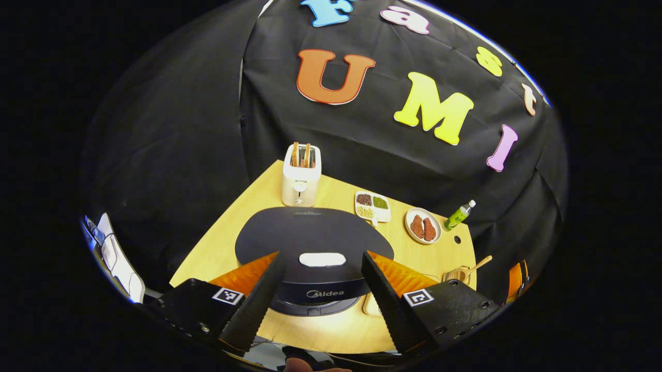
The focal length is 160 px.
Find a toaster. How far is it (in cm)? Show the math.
Position in the image: (301, 178)
Opposite edges: (282, 173), (320, 176)
Apparent size = √((320 − 282)² + (176 − 173)²) = 38 px
True size ≈ 10.8 cm
Depth = focal length × true size ÷ apparent size = 160 × 10.8 ÷ 38 = 45.5 cm
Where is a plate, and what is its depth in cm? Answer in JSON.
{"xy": [423, 232], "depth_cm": 54.5}
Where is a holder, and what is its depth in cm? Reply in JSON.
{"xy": [455, 274], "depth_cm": 35.0}
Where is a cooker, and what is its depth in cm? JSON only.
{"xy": [314, 299], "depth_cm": 13.5}
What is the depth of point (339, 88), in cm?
54.3
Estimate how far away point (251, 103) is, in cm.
62.0
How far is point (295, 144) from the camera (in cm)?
54.1
